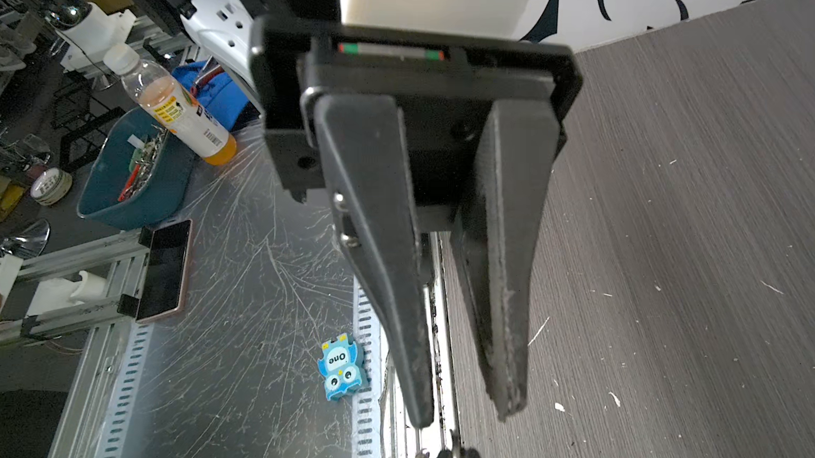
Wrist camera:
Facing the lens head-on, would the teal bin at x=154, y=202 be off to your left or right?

right

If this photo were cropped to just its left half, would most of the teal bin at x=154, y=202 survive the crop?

yes

